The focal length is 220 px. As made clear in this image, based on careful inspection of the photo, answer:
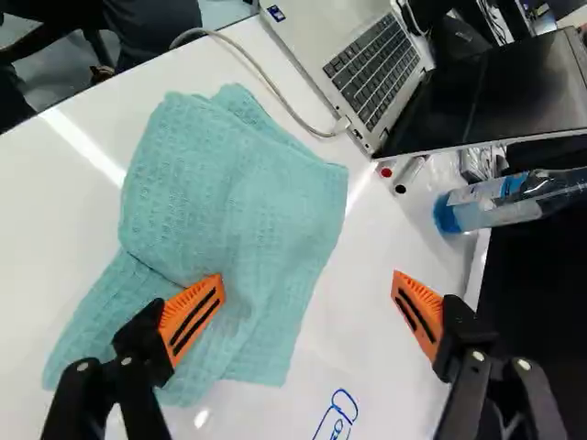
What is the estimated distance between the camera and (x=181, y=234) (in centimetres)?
15.1

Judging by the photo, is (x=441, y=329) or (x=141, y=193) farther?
(x=141, y=193)

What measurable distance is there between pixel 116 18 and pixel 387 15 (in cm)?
47.6

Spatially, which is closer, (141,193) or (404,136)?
(141,193)

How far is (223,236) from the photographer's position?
0.16m

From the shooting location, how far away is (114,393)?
0.10 m

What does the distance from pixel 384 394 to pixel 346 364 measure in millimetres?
76

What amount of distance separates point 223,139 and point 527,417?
225 millimetres

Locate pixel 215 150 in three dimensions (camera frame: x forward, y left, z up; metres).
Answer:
(0.169, 0.067, 0.060)

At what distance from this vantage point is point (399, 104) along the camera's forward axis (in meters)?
0.36

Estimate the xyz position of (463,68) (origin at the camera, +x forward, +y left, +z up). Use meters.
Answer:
(0.372, -0.278, 0.277)

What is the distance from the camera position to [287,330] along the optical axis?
19.2 cm

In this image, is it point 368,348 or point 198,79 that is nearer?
point 198,79

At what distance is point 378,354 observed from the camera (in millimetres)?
266

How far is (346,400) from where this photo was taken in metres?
0.23

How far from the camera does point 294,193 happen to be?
0.682 ft

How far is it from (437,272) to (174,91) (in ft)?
1.39

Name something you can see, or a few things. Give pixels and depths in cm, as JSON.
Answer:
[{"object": "towel", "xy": [238, 193], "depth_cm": 17.3}]
